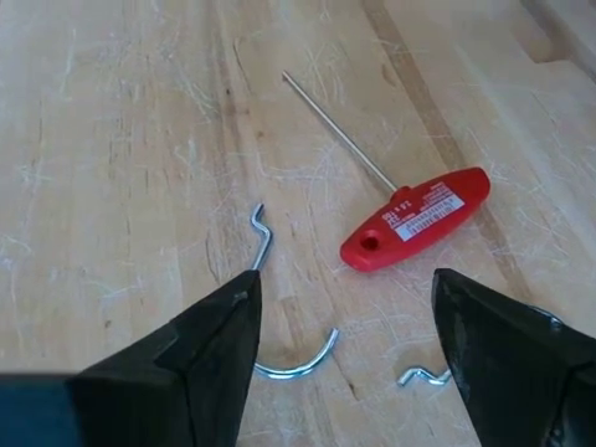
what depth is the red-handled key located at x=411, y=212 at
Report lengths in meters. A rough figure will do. 0.17
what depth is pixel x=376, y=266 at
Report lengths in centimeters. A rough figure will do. 16
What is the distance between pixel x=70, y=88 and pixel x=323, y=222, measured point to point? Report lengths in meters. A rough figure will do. 0.16
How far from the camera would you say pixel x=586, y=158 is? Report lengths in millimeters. 204
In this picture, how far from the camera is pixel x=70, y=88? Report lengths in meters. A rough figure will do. 0.22
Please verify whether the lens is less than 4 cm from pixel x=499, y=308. no
